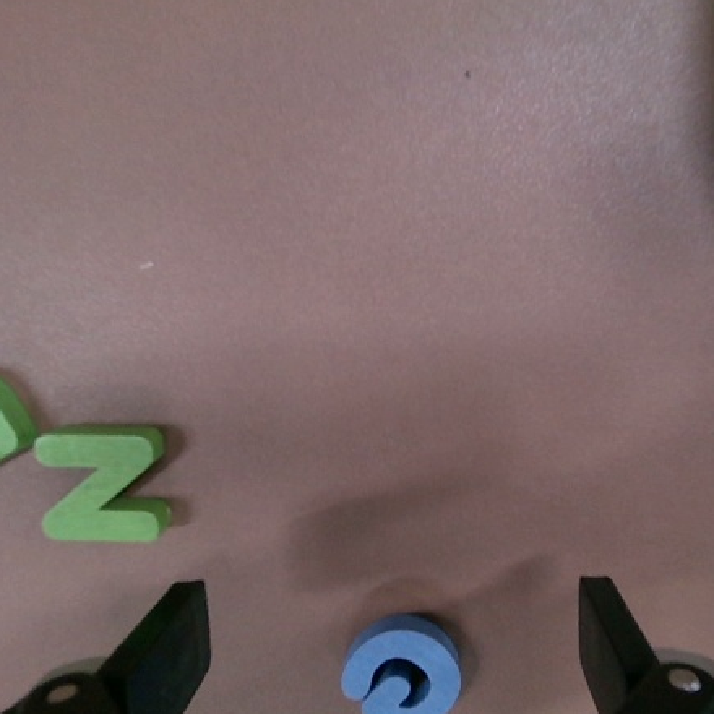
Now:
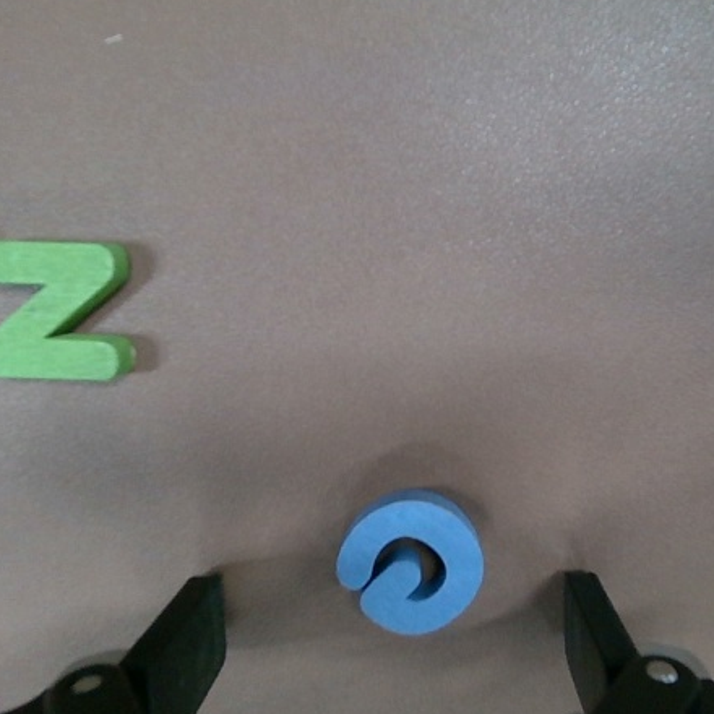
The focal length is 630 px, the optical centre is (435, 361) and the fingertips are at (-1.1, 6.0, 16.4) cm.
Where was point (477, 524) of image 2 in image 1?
[456, 641]
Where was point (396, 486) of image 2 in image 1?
[388, 612]
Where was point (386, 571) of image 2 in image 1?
[381, 685]
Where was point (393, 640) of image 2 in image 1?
out of view
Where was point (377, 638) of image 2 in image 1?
out of view
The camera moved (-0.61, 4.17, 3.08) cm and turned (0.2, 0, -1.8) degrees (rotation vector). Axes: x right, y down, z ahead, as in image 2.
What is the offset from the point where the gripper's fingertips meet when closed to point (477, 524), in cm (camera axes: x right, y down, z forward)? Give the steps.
Match in image 1: (456, 641)
Lens distortion: small
Corrected for the turn = (456, 641) rotated by (-0.2, 0, 1.8) degrees = (447, 644)
Shift in y = 644 - 524 = 120 px
Pixels from centre = 644 - 361 = 283 px
Depth = (focal length * move down - pixels from centre * move ahead) / shift = (630 * 4.17 - 283 * 3.08) / 120 = (2627.1 - 871.64) / 120 = 1755.46 / 120 = 14.6 cm
Right of the camera = (x - centre x) * depth / focal length = (477 - 435) * 14.6 / 630 = 1.0 cm
Down from the camera = (y - centre y) * depth / focal length = (524 - 361) * 14.6 / 630 = 3.8 cm
From the fingertips = (right, down, depth) - fingertips = (1.0, 3.8, 14.6) - (-1.1, 6.0, 16.4) = (2.1, -2.2, -1.8) cm
Between the fingers? no
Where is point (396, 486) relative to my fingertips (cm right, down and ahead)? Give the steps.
Match in image 1: (388, 612)
Lens distortion: small
Corrected for the turn = (388, 612) rotated by (-0.2, 0, 1.8) degrees = (380, 613)
Shift in y = 613 - 486 = 127 px
Pixels from centre = 613 - 361 = 252 px
Depth = (focal length * move down - pixels from centre * move ahead) / shift = (630 * 4.17 - 252 * 3.08) / 127 = (2627.1 - 776.16) / 127 = 1850.94 / 127 = 14.6 cm
Right of the camera = (x - centre x) * depth / focal length = (396 - 435) * 14.6 / 630 = -0.9 cm
Down from the camera = (y - centre y) * depth / focal length = (486 - 361) * 14.6 / 630 = 2.9 cm
From the fingertips = (right, down, depth) - fingertips = (-0.9, 2.9, 14.6) - (-1.1, 6.0, 16.4) = (0.2, -3.1, -1.8) cm
Between the fingers? no
